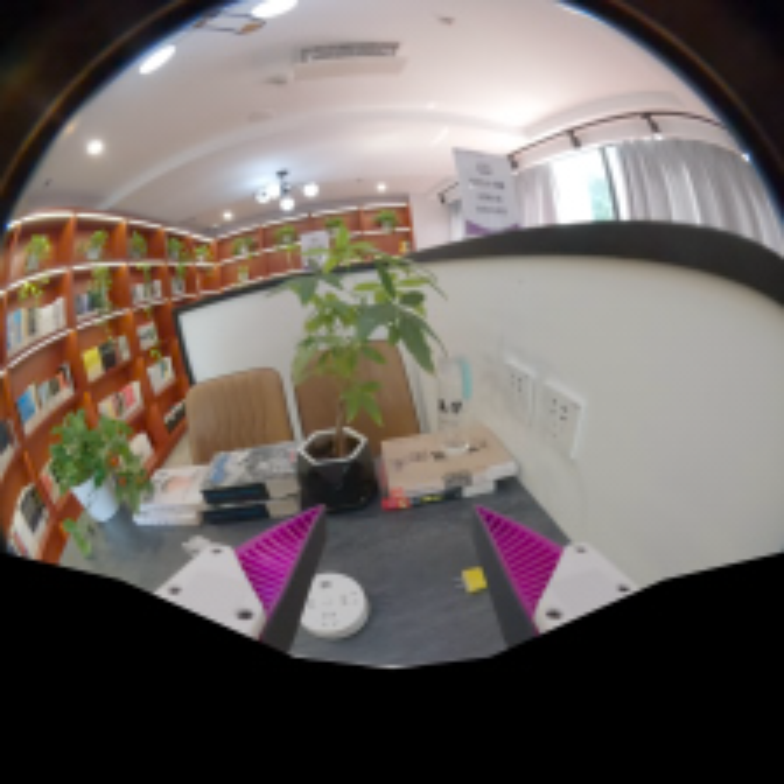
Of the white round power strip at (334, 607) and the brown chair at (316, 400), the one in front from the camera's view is the white round power strip.
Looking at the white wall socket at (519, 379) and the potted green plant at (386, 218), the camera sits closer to the white wall socket.
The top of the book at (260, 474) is 8.3 centimetres above the table.
